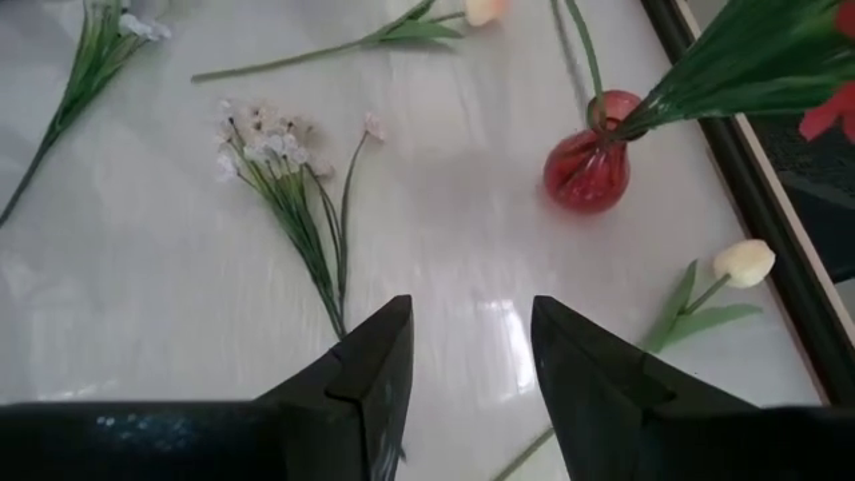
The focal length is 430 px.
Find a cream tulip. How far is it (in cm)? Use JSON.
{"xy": [742, 262], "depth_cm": 33.6}
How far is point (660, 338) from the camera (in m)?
0.329
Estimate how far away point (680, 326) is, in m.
0.328
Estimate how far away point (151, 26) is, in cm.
45.2
